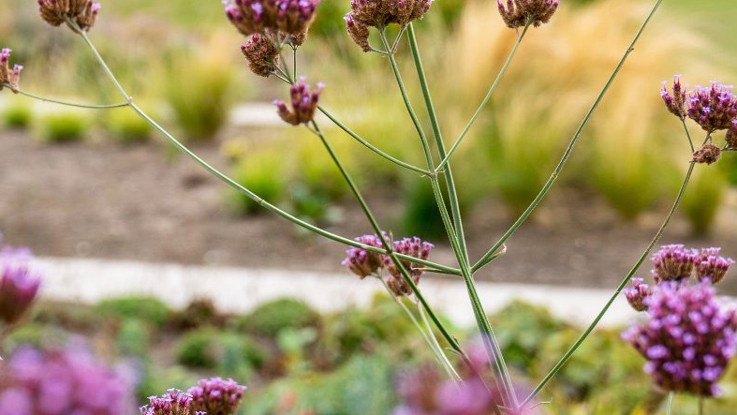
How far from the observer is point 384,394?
3.94m

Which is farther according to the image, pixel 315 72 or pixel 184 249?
pixel 315 72

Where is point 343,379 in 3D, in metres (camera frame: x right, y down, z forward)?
(-0.08, 0.52, 4.15)

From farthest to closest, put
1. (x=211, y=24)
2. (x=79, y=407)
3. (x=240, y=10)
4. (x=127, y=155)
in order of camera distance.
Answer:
(x=211, y=24) > (x=127, y=155) > (x=240, y=10) > (x=79, y=407)

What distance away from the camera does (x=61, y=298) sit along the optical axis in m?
5.57

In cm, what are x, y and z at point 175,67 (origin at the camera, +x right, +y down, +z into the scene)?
(-126, -91, 879)

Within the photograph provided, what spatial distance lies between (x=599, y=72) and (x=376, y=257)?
5.81 meters

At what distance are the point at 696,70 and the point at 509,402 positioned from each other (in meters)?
7.00

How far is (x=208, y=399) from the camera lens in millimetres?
1285

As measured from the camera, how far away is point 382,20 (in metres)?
1.48

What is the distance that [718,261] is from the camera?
137 cm

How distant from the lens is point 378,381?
4013 mm

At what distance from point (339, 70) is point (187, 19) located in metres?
5.51

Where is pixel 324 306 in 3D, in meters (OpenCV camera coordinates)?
(-0.18, 0.40, 5.48)

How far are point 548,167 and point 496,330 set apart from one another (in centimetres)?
202

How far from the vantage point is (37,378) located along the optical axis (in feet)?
2.20

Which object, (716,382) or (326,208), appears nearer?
(716,382)

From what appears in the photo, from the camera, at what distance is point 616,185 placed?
22.0ft

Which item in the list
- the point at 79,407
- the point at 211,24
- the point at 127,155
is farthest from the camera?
the point at 211,24

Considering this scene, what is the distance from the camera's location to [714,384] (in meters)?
0.85

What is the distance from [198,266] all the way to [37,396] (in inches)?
222

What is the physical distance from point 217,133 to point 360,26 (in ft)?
23.5
